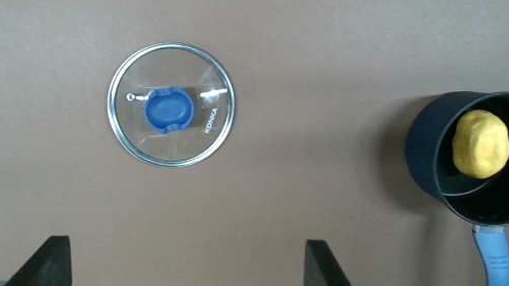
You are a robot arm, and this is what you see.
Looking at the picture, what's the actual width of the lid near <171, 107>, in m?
Just about 0.174 m.
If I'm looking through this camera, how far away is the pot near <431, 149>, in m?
Estimated at 0.501 m.
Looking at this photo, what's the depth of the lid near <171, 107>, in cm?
Approximately 48.8 cm.
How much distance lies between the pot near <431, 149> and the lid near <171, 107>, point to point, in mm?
About 333 mm, straight-line.
